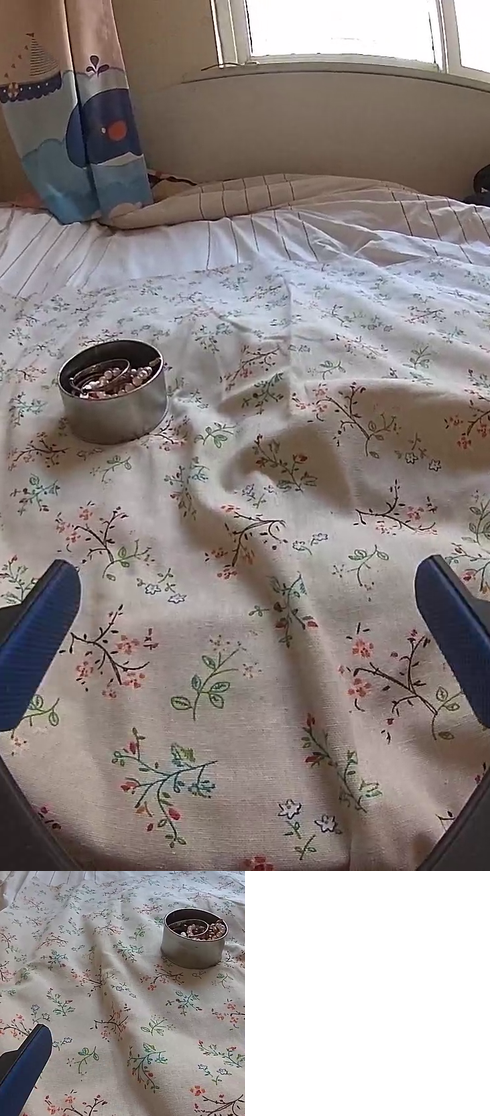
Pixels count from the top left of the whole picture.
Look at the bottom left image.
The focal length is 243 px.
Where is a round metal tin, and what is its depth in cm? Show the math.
Location: (195, 941)
Edge pixels: (163, 931), (224, 946)
Size in the image = √((224 - 163)² + (946 - 931)²) = 63 px
Actual size ≈ 9.1 cm
Distance from the camera = focal length · actual size / size in the image = 243 · 9.1 / 63 = 35.1 cm
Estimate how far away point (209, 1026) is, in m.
0.257
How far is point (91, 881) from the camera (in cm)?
70.1
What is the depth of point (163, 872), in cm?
68.4
